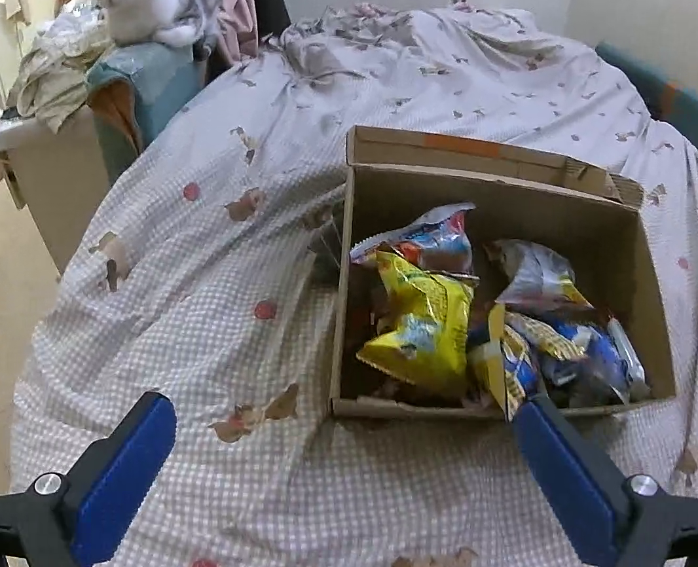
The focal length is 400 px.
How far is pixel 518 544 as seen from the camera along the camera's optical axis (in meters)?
0.235

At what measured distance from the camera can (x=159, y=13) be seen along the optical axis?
44.4cm

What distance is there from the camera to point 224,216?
43.2 centimetres

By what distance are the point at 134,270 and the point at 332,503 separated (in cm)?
30.2

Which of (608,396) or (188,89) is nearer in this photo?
(608,396)

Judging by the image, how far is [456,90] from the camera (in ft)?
2.834

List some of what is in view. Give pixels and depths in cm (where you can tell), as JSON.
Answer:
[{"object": "yellow bag", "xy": [425, 323], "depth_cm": 24.3}, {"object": "checked bedspread", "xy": [237, 269], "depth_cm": 40.4}, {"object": "open cardboard box", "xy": [651, 281], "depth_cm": 29.0}, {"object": "teal cushion", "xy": [690, 125]}]

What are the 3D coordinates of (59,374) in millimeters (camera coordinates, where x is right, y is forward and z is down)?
(-265, 293, 83)

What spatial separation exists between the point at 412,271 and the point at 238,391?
0.176 m

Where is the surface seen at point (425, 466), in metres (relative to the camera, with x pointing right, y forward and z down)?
(0.058, 0.278, 0.138)

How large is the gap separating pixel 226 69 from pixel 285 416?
33.30 inches

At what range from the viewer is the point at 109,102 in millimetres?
381

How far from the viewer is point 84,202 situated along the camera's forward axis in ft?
2.259

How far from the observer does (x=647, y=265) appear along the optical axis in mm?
296

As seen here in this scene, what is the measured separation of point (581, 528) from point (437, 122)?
755 mm

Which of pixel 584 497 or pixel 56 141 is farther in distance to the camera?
pixel 56 141

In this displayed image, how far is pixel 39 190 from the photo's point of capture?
0.666 meters

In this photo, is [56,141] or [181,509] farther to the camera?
[56,141]
